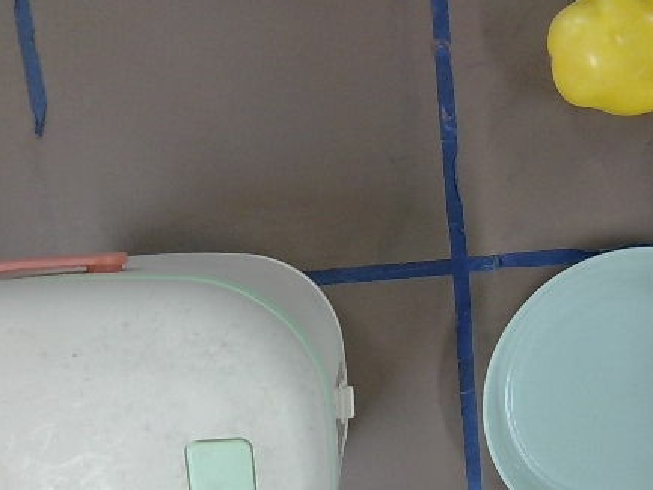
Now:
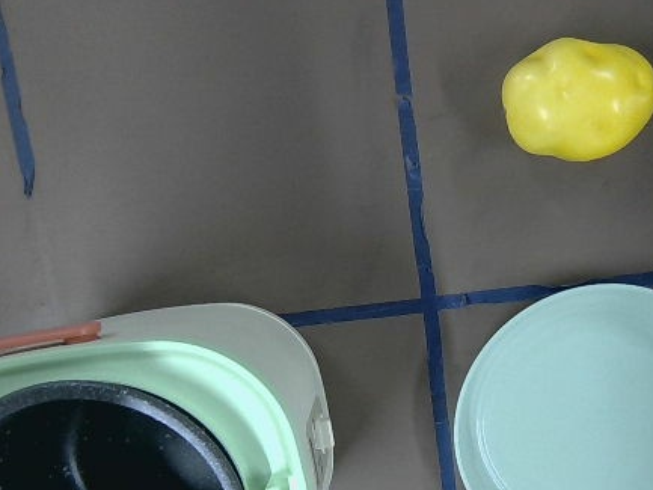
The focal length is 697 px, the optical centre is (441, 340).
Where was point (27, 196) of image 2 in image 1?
[38, 136]
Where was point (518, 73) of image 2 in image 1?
[566, 16]
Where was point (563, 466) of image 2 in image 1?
[593, 441]
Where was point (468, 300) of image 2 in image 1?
[501, 263]
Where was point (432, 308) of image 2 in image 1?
[462, 270]
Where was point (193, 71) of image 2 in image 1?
[219, 7]
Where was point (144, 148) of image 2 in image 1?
[163, 88]
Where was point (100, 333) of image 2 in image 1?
[124, 266]
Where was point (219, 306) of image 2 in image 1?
[241, 257]
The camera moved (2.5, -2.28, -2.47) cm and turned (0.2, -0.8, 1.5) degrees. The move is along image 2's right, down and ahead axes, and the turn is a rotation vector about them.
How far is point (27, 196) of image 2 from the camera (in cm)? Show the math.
Match in image 1: (38, 136)
Lens distortion: small
With the camera's turn undone = (38, 136) rotated by (-0.2, 0.8, -1.5) degrees = (46, 151)
Disparity in y = 151 − 196 = -45 px
Pixels from centre = 151 − 340 = -189 px
Depth = (focal length × move down − pixels from centre × move ahead) / disparity = (697 × (-2.28) − (-189) × (-2.47)) / (-45) = (-1589.16 − 466.83) / (-45) = -2055.99 / (-45) = 45.7 cm
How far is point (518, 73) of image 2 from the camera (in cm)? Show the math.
Match in image 1: (566, 16)
Lens distortion: small
With the camera's turn undone = (566, 16) rotated by (-0.2, 0.8, -1.5) degrees = (567, 15)
Disparity in y = 15 − 73 = -58 px
Pixels from centre = 15 − 340 = -325 px
Depth = (focal length × move down − pixels from centre × move ahead) / disparity = (697 × (-2.28) − (-325) × (-2.47)) / (-58) = (-1589.16 − 802.75) / (-58) = -2391.91 / (-58) = 41.2 cm
